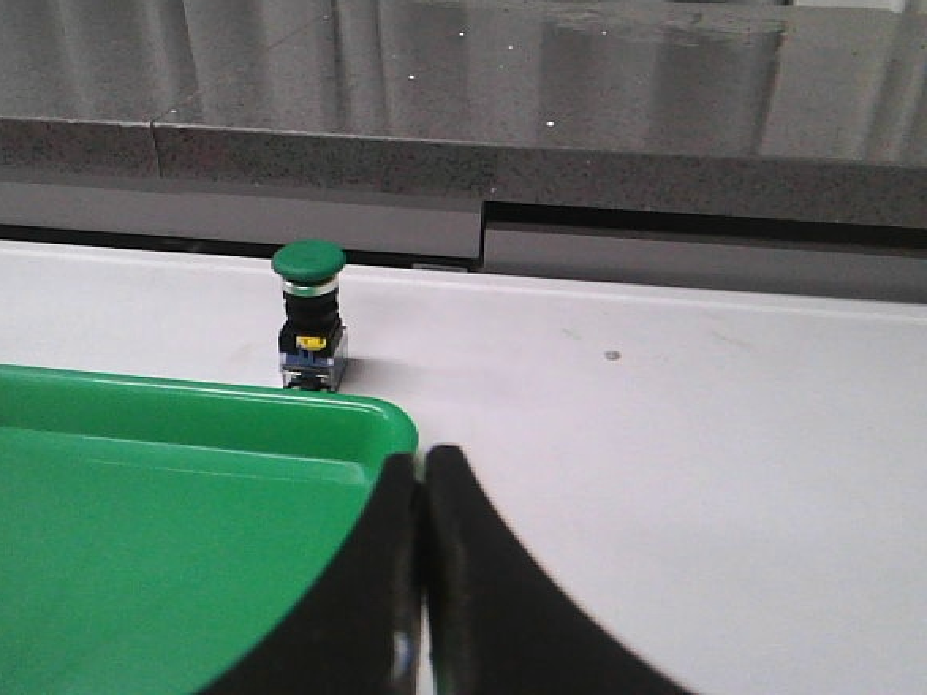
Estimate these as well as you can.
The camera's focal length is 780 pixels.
The green button is located 29.2 centimetres from the end effector's fingertips.
